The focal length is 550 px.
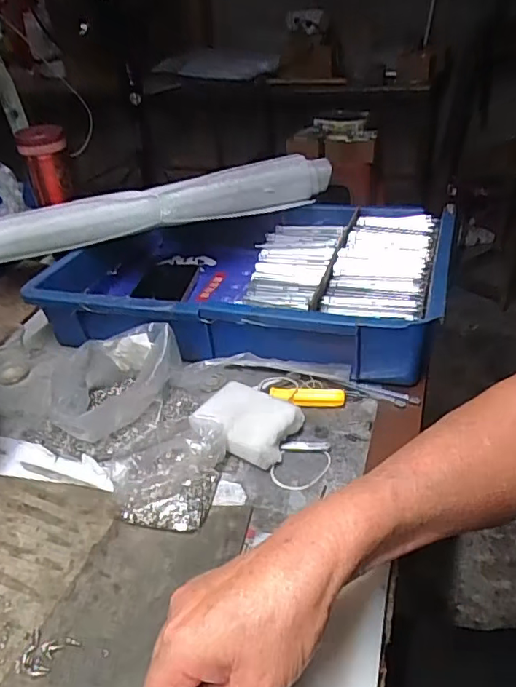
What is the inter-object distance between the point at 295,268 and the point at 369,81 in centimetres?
145.2

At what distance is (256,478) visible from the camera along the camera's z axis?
1.425ft

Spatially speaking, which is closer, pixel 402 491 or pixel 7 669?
pixel 402 491

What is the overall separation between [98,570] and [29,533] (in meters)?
0.069

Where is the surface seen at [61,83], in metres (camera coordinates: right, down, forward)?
(-0.682, -0.905, 1.928)

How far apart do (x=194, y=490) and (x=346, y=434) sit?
0.452ft

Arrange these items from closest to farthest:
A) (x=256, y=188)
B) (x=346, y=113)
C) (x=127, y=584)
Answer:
(x=127, y=584), (x=256, y=188), (x=346, y=113)

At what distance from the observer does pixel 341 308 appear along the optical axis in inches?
20.13

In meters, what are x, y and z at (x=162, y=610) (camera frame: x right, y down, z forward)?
(-0.062, 0.172, 0.349)

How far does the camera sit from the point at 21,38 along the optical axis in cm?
180.8

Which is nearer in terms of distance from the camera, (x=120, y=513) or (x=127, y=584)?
(x=127, y=584)

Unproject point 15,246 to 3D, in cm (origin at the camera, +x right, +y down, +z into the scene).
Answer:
(-27.0, -10.8, 61.6)

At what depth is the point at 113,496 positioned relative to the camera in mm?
425

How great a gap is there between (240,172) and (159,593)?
0.480m

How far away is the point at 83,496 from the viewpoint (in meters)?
0.430

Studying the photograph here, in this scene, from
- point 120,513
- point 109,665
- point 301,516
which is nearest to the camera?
point 301,516

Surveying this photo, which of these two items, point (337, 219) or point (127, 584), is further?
point (337, 219)

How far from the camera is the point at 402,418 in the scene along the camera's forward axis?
0.472 m

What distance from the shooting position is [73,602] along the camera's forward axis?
35.7 centimetres

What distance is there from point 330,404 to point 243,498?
0.412ft

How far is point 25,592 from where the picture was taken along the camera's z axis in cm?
36.7

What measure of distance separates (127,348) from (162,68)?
149.7cm

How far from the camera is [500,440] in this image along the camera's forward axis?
0.307m
